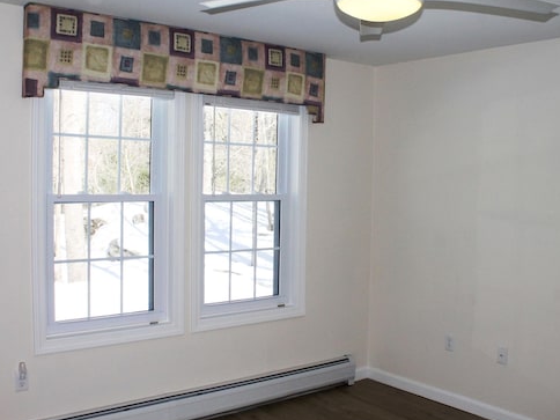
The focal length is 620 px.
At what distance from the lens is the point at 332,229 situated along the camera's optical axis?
187 inches

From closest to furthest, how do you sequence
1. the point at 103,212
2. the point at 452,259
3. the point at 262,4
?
the point at 262,4
the point at 103,212
the point at 452,259

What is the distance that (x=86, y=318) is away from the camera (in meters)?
3.69

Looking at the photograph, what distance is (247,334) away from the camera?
4.31 meters

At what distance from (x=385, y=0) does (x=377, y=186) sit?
3.11 m

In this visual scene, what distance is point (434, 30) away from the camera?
3700mm

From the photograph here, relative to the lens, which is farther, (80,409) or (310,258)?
(310,258)

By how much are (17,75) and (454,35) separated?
2.53 meters

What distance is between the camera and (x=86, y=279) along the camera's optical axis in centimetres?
370

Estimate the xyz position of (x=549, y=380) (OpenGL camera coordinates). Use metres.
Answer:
(1.68, -1.06, -3.93)

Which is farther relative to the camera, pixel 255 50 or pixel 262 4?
pixel 255 50

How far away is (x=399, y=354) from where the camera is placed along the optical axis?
481 cm

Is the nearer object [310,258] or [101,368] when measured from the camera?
[101,368]

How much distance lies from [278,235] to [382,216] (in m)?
0.89

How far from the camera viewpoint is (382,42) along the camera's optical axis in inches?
158

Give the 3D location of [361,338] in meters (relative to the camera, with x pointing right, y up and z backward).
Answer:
(0.65, -1.03, -4.99)

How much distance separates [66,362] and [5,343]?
368mm

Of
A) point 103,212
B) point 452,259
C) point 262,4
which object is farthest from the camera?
point 452,259

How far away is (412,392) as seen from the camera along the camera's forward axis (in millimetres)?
4686

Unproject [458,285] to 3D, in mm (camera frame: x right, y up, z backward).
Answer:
(1249, -526, -4395)

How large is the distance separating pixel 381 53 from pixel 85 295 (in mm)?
2561

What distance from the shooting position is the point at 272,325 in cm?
445

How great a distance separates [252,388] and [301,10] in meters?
2.45
